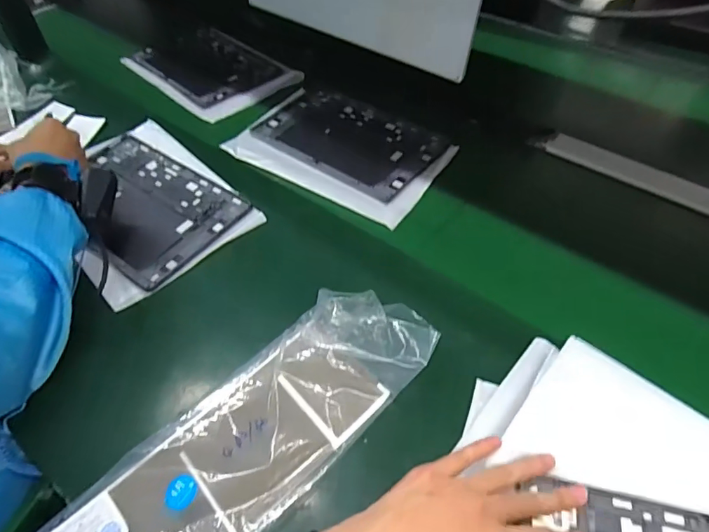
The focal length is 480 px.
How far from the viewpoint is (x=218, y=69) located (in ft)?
2.74

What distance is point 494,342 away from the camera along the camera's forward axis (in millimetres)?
473

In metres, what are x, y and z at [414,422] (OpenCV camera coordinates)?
(0.054, 0.143, 0.438)

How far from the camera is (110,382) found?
48.7 centimetres

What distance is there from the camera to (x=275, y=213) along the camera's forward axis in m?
0.59

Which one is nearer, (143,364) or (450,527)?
(450,527)

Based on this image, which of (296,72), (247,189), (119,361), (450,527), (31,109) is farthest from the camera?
(296,72)

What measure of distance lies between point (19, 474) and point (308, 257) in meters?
0.40

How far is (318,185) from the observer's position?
2.075 ft

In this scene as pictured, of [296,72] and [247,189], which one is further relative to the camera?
[296,72]

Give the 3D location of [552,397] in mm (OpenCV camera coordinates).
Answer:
(166, 110, 402)

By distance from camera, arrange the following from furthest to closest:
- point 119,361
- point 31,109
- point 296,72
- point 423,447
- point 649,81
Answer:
point 649,81 > point 296,72 > point 31,109 > point 119,361 > point 423,447

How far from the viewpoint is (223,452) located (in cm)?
39.9

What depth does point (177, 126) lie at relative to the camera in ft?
2.34

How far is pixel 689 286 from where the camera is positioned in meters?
0.63

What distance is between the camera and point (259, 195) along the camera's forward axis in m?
0.61

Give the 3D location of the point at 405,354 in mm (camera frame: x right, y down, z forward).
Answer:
(47, 81, 439)

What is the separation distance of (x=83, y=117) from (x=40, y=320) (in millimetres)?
402

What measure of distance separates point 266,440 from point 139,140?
49.4cm

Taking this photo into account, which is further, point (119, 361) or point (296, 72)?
point (296, 72)

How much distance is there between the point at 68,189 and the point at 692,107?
1089 millimetres

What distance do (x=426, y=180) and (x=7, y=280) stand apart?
0.48 m

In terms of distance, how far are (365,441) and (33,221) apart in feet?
1.22
